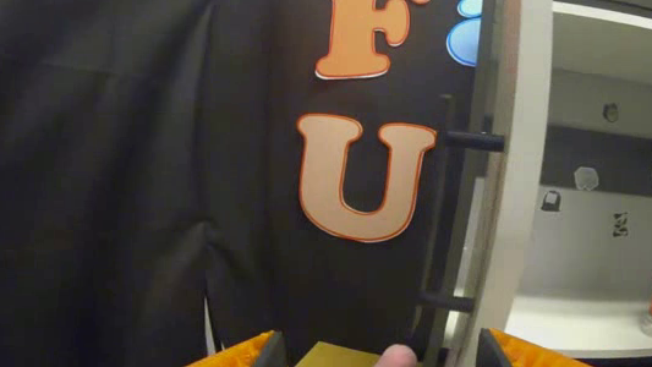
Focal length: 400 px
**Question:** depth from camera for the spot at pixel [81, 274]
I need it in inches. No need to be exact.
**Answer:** Approximately 25 inches.

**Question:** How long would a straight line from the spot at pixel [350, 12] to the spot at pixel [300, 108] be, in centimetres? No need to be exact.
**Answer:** My estimate is 29 centimetres.

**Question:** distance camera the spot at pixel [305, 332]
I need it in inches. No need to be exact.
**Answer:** The camera is 38 inches from the spot at pixel [305, 332].

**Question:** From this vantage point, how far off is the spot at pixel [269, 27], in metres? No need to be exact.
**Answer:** Looks like 0.92 metres.

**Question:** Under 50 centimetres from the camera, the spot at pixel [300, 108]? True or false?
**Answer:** false

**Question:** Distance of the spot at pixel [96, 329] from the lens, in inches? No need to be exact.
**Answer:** 26 inches.

